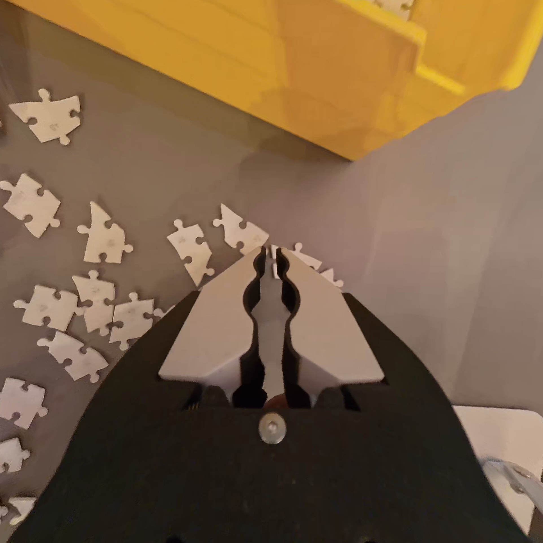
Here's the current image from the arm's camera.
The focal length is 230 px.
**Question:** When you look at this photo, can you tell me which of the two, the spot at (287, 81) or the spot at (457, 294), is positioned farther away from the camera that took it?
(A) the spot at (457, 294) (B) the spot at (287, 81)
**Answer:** A

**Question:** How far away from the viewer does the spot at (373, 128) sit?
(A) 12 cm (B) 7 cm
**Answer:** A

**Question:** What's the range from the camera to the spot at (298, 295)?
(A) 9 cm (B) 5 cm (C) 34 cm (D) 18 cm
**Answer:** A

